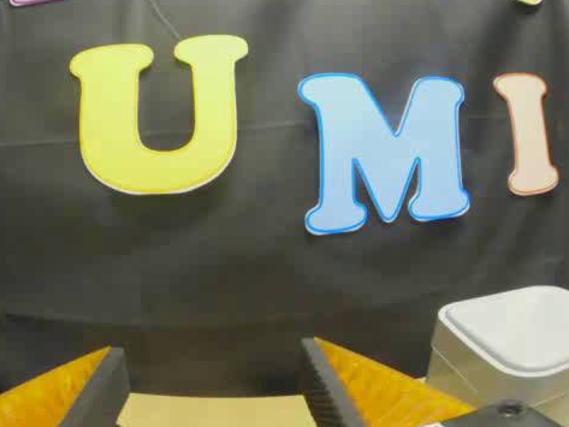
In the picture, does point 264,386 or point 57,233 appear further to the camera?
point 264,386

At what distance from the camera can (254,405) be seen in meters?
0.68

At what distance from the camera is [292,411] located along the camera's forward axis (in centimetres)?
66.2

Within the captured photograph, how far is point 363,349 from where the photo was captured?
0.79 meters

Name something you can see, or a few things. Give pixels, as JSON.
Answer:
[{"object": "white garbage bin", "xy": [528, 344]}]

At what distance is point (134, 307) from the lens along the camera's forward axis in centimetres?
68.7

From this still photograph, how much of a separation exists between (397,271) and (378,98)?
0.41 meters

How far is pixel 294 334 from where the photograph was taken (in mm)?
751

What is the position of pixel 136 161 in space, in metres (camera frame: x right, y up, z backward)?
(-0.271, 0.107, -0.664)

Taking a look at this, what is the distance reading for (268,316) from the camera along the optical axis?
0.74 metres

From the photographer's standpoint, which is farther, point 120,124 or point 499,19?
point 499,19

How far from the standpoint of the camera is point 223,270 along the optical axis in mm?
712

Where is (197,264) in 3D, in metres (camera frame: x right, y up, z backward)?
(-0.159, -0.109, -0.702)

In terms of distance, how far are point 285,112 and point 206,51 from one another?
20.8 cm

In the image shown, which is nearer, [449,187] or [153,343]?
[153,343]

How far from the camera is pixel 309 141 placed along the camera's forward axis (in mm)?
728

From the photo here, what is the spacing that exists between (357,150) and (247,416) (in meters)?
0.62

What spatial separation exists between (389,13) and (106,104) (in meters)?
0.66
